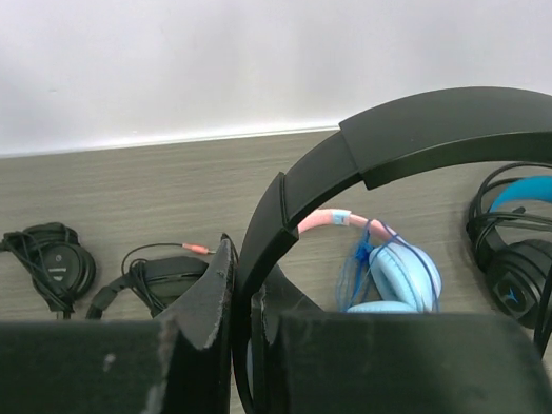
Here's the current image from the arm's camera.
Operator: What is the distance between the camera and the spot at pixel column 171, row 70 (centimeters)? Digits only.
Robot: 52.8
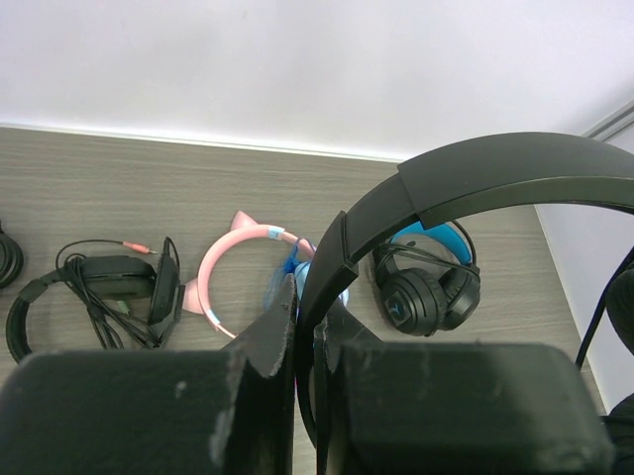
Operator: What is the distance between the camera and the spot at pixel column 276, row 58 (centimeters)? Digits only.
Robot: 50.9
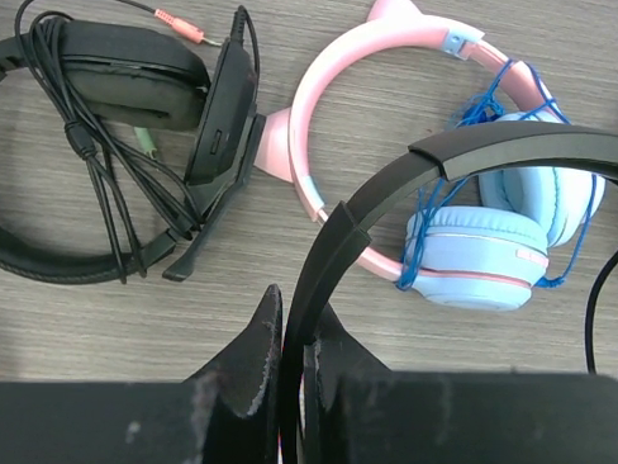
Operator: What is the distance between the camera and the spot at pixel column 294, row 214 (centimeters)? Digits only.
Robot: 34.1
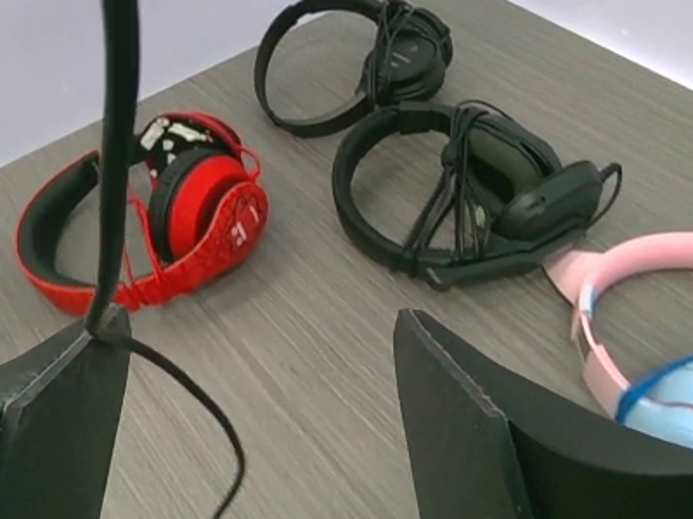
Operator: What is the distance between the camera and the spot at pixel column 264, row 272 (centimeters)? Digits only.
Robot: 51.0
